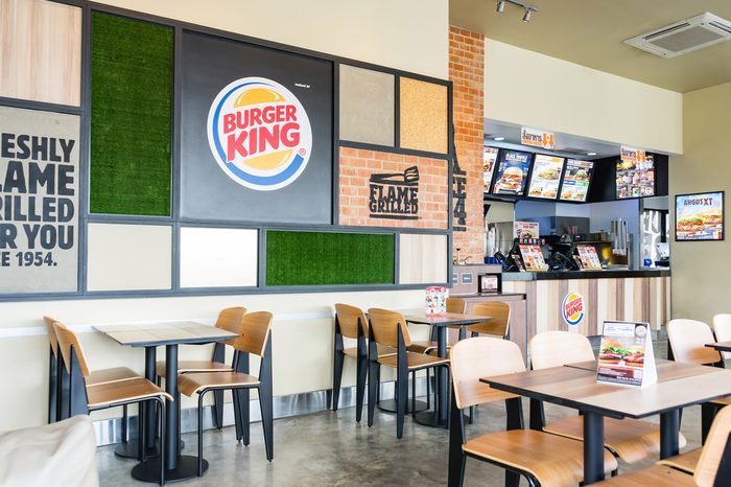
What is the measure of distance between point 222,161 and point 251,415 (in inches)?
75.5

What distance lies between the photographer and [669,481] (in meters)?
2.08

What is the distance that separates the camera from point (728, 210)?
833 cm

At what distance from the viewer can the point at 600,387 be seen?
2.30 m

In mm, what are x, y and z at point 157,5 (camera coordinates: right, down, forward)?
(-1464, -1669, 4148)

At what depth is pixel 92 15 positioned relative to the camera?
3895 mm

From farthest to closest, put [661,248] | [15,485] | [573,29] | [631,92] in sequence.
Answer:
[661,248] → [631,92] → [573,29] → [15,485]

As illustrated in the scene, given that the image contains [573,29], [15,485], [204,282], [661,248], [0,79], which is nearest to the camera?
[15,485]

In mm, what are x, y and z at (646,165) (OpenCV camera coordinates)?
(4488, -1241, 9414)

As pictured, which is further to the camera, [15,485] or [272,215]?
[272,215]

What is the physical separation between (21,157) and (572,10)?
532 centimetres

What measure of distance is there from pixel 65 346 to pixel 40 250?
945mm

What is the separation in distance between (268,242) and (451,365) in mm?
2365

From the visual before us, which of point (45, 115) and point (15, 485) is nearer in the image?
point (15, 485)

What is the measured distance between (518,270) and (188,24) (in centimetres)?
522

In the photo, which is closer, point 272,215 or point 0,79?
point 0,79

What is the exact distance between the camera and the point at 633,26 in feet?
21.5

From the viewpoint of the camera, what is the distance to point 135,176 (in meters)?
4.01

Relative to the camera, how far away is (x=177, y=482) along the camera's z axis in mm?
3244

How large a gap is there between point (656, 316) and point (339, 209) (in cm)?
594

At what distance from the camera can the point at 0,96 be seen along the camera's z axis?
3.59m

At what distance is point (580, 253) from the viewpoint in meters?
9.06

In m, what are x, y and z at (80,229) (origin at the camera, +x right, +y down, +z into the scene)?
(-1.84, -0.09, 3.82)
